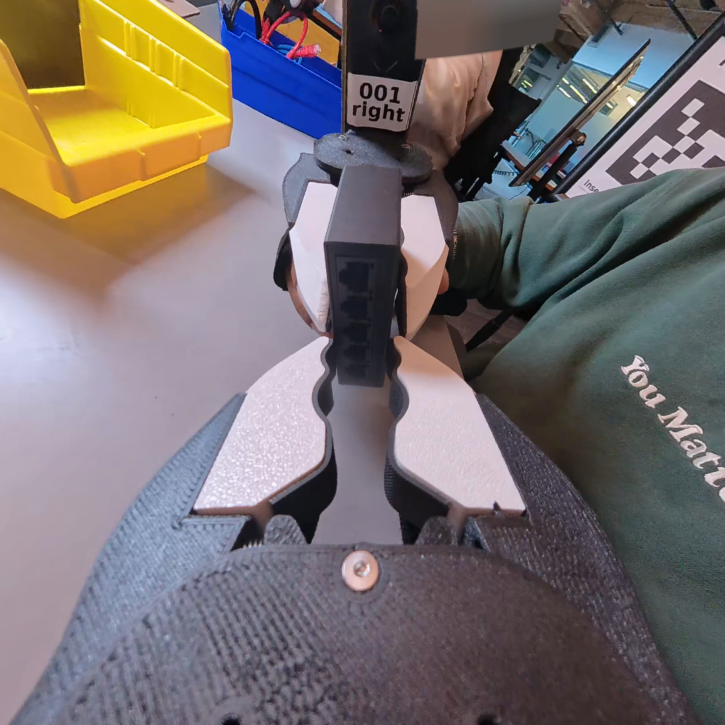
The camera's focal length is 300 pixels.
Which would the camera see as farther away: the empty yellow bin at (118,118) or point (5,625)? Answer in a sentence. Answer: Of the pair the empty yellow bin at (118,118) and point (5,625), the one farther out is the empty yellow bin at (118,118).
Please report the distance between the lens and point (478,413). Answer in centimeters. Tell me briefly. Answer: Along the camera's viewing axis, point (478,413) is 8.7 centimeters out.
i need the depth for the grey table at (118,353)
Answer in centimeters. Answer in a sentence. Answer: The distance from the camera to the grey table at (118,353) is 18.4 centimeters.
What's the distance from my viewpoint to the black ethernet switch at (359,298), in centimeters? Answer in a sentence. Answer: Seen from the camera, the black ethernet switch at (359,298) lies at a depth of 10.7 centimeters.
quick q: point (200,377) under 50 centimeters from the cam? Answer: Yes
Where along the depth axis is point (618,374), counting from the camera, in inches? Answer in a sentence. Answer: From the viewpoint of this photo, point (618,374) is 9.6 inches away.
